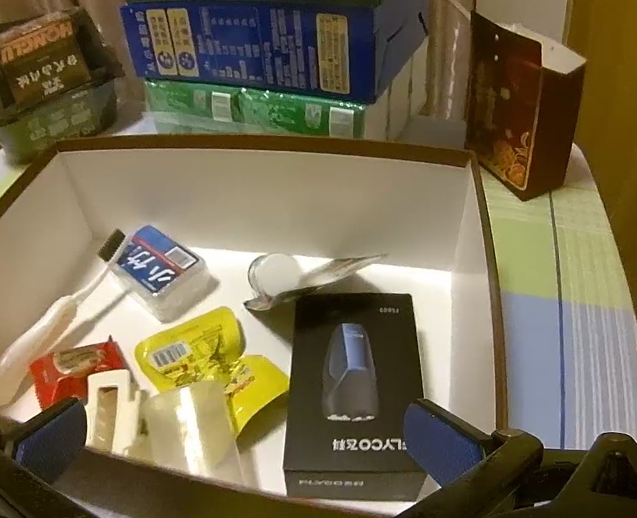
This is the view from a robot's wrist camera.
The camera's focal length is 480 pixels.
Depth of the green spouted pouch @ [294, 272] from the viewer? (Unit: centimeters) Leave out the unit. 33.6
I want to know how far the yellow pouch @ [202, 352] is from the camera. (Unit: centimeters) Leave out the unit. 31.3
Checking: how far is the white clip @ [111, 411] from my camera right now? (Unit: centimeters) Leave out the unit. 27.8
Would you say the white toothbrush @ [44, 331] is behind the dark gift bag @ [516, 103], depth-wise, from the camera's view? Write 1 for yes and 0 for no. 0
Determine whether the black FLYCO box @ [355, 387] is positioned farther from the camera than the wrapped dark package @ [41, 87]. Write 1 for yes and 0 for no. 0
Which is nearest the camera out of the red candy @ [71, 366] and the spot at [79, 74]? red candy @ [71, 366]
